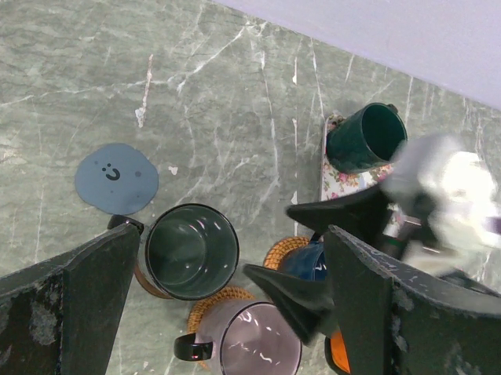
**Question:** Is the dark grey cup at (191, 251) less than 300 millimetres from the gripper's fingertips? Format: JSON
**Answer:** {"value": true}

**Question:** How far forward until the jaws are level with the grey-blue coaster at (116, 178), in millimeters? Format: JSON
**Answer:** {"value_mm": 174}

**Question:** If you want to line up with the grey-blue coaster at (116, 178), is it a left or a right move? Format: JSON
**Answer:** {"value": "left"}

